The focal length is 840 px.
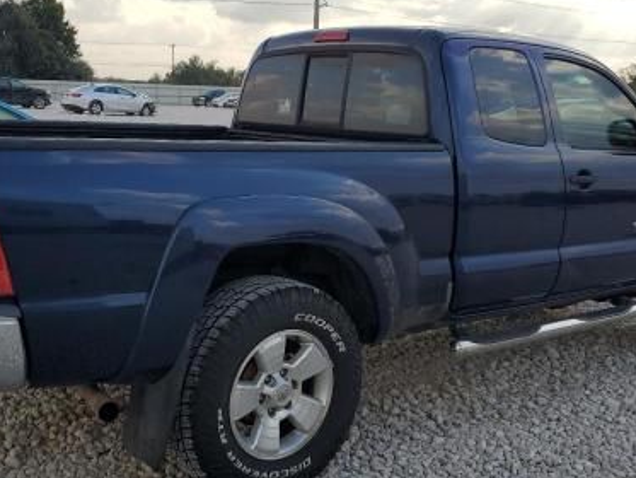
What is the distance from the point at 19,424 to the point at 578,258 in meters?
2.94

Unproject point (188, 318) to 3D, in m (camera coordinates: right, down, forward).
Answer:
(-0.45, 0.28, 2.93)

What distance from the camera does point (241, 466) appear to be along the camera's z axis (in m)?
3.15

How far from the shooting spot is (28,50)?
61.7m

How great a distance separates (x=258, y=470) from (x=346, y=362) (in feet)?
1.81

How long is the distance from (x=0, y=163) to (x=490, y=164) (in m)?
2.27

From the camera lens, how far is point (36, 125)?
14.0 feet

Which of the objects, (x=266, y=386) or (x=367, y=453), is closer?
(x=266, y=386)

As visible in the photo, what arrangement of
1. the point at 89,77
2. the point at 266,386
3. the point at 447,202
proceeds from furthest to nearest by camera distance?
the point at 89,77 > the point at 447,202 > the point at 266,386

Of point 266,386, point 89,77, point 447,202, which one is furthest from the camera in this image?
point 89,77

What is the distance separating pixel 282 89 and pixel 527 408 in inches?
86.2

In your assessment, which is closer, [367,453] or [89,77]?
[367,453]

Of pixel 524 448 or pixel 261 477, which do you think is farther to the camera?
pixel 524 448

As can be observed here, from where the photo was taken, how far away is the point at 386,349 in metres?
5.27

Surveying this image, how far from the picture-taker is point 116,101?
3548 cm

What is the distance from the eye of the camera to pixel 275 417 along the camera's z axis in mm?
3264

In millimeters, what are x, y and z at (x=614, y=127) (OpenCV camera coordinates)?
(1653, -622, 4783)

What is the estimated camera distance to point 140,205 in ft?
9.09

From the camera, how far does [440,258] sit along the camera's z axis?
12.5 ft

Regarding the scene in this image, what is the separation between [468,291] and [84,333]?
1.91 meters

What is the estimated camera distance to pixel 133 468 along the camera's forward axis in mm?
3519

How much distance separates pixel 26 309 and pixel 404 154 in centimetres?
174

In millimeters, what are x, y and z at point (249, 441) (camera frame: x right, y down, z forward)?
(-264, 782, 3228)
